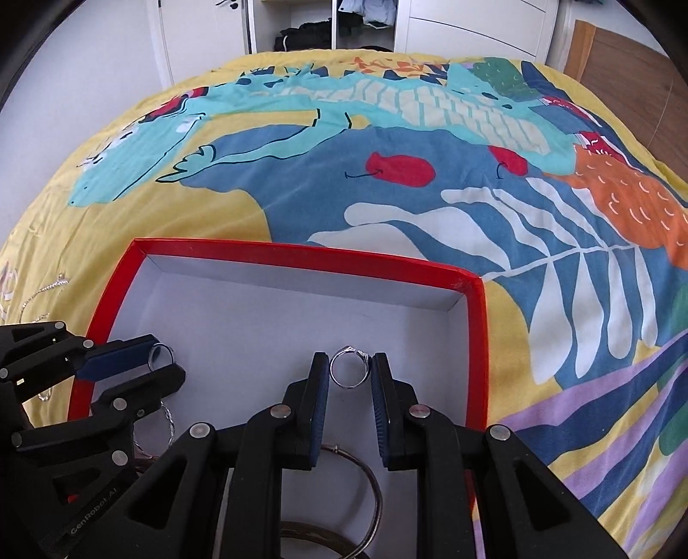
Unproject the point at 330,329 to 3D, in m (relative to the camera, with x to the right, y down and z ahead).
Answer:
(-0.010, 0.018, 0.133)

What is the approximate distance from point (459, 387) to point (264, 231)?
0.143 metres

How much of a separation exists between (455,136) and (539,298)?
210 mm

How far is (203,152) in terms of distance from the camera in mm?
239

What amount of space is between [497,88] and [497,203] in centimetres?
56.5

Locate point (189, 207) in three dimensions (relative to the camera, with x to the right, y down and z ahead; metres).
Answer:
(-0.135, -0.072, 0.184)

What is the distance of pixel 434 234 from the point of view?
153 millimetres

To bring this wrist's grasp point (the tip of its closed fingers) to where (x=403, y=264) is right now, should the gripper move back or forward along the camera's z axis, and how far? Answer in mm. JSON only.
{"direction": "back", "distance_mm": 18}

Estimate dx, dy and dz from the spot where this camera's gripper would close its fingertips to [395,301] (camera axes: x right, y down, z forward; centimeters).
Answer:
(2.2, -3.2, 0.5)

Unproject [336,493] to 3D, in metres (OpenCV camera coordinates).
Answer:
(-0.006, 0.090, 0.095)

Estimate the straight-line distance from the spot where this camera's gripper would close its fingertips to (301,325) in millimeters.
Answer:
33

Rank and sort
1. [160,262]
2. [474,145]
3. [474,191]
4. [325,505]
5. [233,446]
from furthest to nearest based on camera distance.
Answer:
1. [474,145]
2. [474,191]
3. [160,262]
4. [325,505]
5. [233,446]

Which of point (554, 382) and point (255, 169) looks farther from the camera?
point (255, 169)

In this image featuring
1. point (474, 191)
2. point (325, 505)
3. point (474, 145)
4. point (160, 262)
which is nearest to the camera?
point (325, 505)

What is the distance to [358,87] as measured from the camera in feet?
1.133

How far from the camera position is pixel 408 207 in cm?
18.4

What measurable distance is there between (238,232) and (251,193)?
0.156 ft

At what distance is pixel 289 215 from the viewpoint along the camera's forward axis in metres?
0.175

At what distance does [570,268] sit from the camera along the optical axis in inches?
6.14

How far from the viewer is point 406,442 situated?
67 millimetres

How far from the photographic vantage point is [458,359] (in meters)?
0.111

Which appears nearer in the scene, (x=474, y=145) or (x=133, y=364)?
(x=133, y=364)

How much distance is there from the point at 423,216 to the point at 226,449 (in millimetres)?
162

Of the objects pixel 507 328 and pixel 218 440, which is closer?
pixel 218 440

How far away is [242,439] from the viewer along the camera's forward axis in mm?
62

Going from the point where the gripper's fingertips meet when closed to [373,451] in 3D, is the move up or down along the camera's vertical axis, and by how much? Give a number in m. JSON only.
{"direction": "down", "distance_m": 0.036}

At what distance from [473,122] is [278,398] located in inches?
15.36
